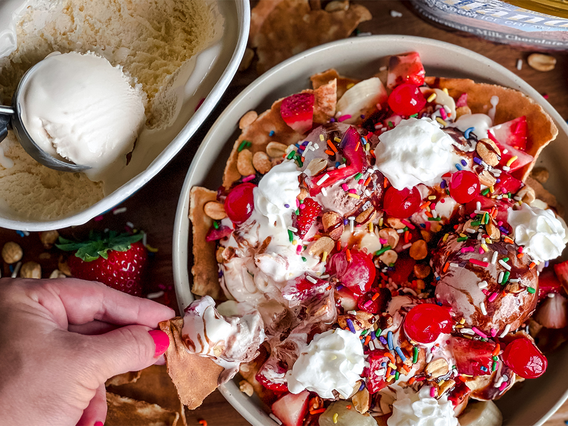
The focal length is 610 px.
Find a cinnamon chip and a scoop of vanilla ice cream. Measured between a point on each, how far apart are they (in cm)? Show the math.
Cinnamon chip: at (505, 112), depth ~ 31.9 cm
Scoop of vanilla ice cream: at (82, 110), depth ~ 27.4 cm
Gap across the image ~ 20.5 cm
Depth gap = 31.9 - 27.4 = 4.5 cm
Distance = sqrt(gap across the image**2 + depth gap**2) = sqrt(20.5**2 + 4.5**2) = 21.0 cm
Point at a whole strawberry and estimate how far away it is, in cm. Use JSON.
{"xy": [109, 259], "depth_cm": 31.9}
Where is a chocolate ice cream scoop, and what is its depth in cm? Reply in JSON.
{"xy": [484, 283], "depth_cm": 28.4}
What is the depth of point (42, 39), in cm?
28.7
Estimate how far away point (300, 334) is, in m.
0.291
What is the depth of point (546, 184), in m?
0.332
